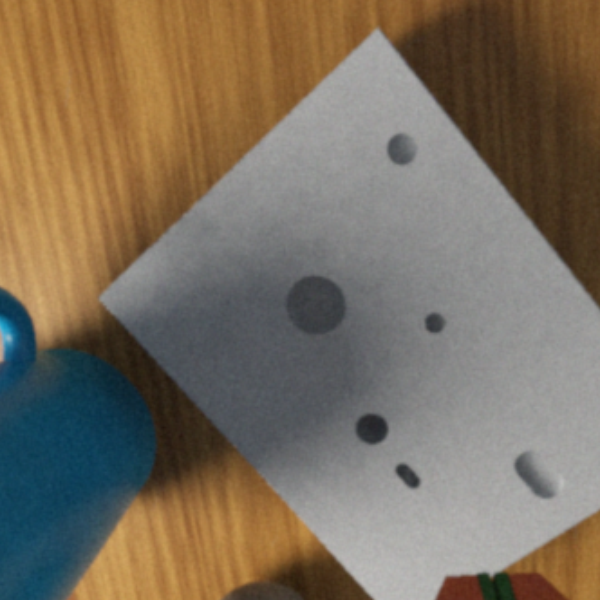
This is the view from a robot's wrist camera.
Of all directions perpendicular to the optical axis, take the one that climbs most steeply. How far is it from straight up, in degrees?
75 degrees
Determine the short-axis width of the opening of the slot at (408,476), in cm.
0.5 centimeters
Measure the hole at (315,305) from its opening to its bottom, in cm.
0.9 centimeters
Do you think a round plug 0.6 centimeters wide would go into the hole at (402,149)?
yes
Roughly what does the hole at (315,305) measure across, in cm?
1.8 centimeters
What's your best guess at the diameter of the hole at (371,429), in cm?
1.0 centimeters
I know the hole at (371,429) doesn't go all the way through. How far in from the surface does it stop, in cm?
1.3 centimeters
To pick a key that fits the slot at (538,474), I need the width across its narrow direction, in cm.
1.0 centimeters
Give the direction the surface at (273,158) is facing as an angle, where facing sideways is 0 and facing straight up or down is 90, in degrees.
90 degrees
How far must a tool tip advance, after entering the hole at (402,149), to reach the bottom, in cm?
0.5 centimeters
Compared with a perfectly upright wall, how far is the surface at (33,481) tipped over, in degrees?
3 degrees
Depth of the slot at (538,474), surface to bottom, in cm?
0.4 centimeters
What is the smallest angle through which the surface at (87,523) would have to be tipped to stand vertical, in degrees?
4 degrees
